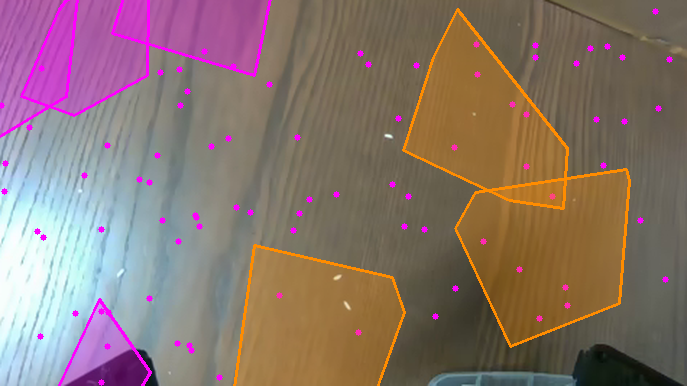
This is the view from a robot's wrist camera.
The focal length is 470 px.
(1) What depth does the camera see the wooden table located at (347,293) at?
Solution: 334 millimeters
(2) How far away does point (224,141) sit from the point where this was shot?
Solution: 328 millimeters
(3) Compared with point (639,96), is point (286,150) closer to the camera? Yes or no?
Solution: yes
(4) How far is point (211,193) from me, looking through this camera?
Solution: 321 millimeters
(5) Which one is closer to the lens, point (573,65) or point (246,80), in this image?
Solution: point (246,80)
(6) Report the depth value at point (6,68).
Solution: 302 millimeters
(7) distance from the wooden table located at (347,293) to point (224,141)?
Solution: 137 millimeters
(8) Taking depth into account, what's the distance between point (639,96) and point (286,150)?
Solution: 332 millimeters
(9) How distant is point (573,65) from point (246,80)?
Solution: 283 millimeters
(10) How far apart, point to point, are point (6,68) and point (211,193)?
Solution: 146 millimeters
